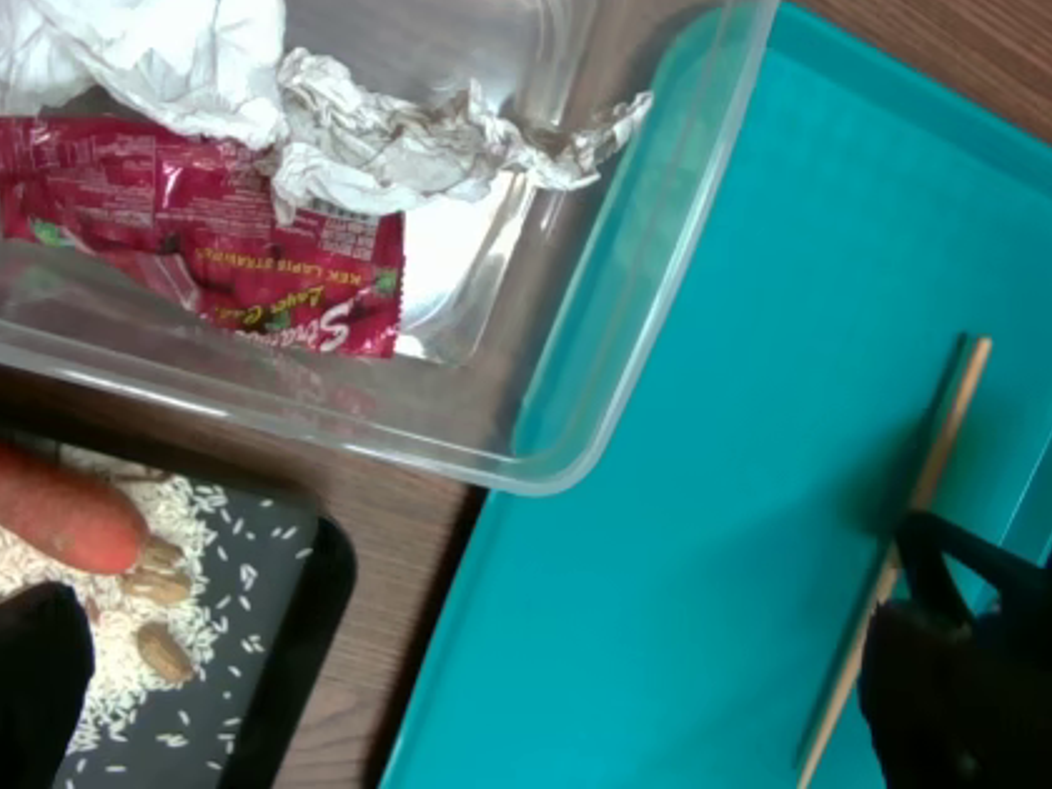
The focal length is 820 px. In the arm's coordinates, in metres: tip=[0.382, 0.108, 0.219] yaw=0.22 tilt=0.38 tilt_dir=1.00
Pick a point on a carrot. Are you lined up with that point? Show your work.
Carrot: at (71, 514)
Where the gripper would land: (325, 342)
Error right in the image: about -0.084 m
Error up in the image: about -0.058 m
Image right, in the arm's axes = (cos(yaw), sin(yaw)) = (cos(0.22), sin(0.22)) = (0.976, 0.218)
Image up, in the arm's axes = (-sin(yaw), cos(yaw)) = (-0.218, 0.976)
Move = error right * image right + error up * image up = -0.084 * (0.976, 0.218) + (-0.058) * (-0.218, 0.976) = (-0.069, -0.075) m
New position = tip + move = (0.382, 0.108) + (-0.069, -0.075) = (0.313, 0.033) m
Distance to move = sqrt((-0.069)^2 + (-0.075)^2) = 0.102 m
Lined up (within 0.02 m)? 0.102 >= 0.02, so no
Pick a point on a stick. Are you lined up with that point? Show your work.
Stick: at (980, 351)
Where the gripper would land: (325, 342)
Error right in the image: about 0.314 m
Error up in the image: about -0.026 m
Image right, in the arm's axes = (cos(yaw), sin(yaw)) = (cos(0.22), sin(0.22)) = (0.976, 0.218)
Image up, in the arm's axes = (-sin(yaw), cos(yaw)) = (-0.218, 0.976)
Move = error right * image right + error up * image up = 0.314 * (0.976, 0.218) + (-0.026) * (-0.218, 0.976) = (0.312, 0.043) m
New position = tip + move = (0.382, 0.108) + (0.312, 0.043) = (0.694, 0.151) m
Distance to move = sqrt(0.312^2 + 0.043^2) = 0.315 m
Lined up (within 0.02 m)? 0.315 >= 0.02, so no
